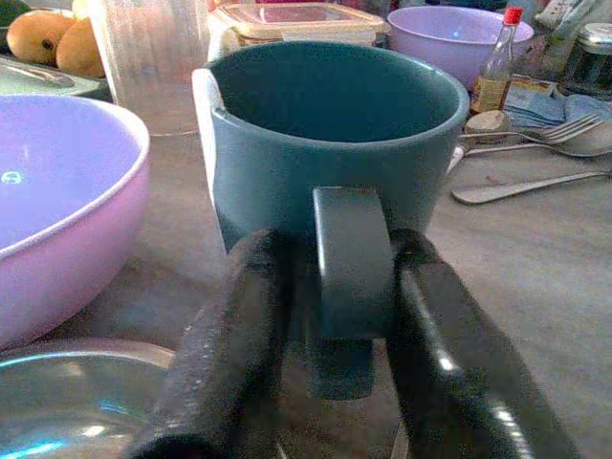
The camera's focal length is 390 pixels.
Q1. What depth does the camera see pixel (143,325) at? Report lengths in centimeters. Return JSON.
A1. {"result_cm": 14.8}

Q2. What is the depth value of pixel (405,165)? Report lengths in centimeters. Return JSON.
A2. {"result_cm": 8.4}

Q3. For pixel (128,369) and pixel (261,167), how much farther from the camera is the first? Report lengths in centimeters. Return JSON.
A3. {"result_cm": 2.2}

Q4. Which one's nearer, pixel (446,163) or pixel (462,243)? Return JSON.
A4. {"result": "pixel (446,163)"}

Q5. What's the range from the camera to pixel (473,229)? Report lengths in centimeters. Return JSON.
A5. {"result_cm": 20.1}

